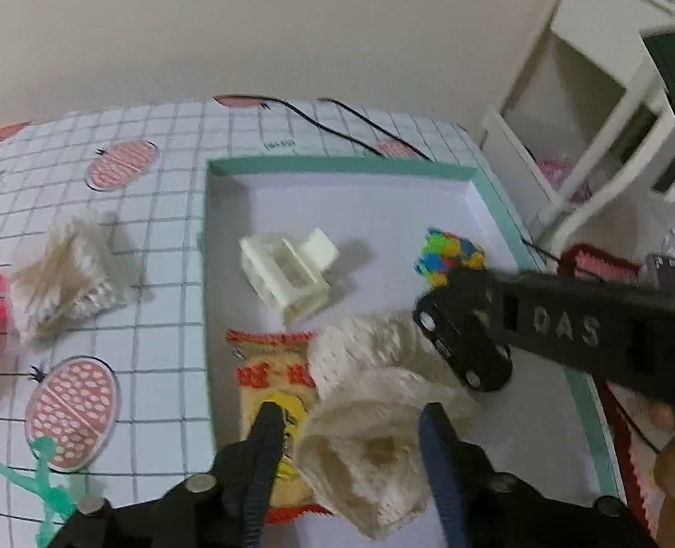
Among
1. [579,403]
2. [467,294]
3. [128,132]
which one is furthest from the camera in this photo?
[128,132]

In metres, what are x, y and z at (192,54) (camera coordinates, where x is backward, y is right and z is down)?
(-0.379, -0.176, -0.272)

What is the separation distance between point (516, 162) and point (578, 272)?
0.195 metres

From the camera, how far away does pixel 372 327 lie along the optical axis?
0.191 meters

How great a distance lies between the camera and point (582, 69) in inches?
17.09

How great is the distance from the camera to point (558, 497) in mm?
190

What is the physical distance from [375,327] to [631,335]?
0.136 meters

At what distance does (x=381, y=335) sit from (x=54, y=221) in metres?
0.264

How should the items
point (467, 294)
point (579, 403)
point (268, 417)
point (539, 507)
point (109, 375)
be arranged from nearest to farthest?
point (539, 507) < point (268, 417) < point (467, 294) < point (109, 375) < point (579, 403)

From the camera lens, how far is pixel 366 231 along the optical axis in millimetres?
282

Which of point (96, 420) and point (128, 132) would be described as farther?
point (128, 132)

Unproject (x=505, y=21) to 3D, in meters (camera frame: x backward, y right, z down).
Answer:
(-0.378, 0.213, -0.342)

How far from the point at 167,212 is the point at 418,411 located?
223mm

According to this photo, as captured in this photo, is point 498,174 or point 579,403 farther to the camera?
point 498,174

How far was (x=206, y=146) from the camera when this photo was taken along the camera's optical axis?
312mm

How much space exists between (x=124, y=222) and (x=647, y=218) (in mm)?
499

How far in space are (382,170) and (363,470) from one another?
0.747ft

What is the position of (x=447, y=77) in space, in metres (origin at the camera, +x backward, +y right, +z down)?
(-0.456, 0.148, -0.277)

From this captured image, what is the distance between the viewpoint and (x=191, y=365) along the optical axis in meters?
0.201

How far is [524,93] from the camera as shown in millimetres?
480

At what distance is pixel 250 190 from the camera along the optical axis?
0.280 m

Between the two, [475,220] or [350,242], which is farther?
[475,220]

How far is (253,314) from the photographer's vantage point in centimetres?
22.5
